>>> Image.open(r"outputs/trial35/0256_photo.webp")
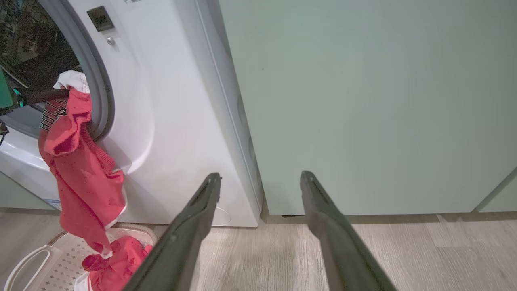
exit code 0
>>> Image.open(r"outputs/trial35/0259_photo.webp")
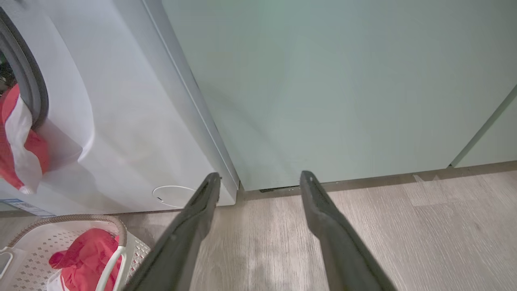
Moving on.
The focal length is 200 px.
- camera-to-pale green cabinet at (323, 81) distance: 22.8 cm
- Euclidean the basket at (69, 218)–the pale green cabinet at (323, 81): 52.8 cm
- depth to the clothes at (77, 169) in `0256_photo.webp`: 33.1 cm
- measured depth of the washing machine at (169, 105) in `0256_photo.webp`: 25.6 cm
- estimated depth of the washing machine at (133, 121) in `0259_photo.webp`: 26.3 cm
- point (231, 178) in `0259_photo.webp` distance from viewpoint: 43.2 cm
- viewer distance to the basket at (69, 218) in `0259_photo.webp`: 38.2 cm
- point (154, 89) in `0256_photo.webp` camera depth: 24.0 cm
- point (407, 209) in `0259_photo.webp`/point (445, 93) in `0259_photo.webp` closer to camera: point (445, 93) in `0259_photo.webp`
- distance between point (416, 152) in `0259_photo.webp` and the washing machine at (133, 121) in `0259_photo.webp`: 45.1 cm
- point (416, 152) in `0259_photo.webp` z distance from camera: 33.8 cm
